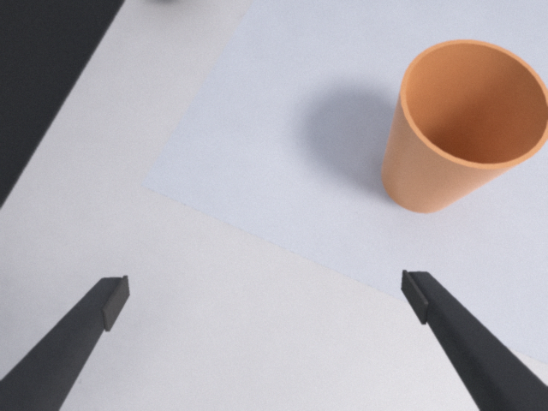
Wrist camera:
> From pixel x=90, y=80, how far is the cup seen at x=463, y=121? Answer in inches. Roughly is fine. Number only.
12
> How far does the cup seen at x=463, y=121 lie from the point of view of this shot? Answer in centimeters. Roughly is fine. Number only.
33
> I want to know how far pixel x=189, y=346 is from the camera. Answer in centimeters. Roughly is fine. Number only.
31
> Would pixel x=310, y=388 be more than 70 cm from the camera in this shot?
No.
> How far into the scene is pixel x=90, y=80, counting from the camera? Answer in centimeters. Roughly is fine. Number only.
39
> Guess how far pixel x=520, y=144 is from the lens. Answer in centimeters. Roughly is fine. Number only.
28
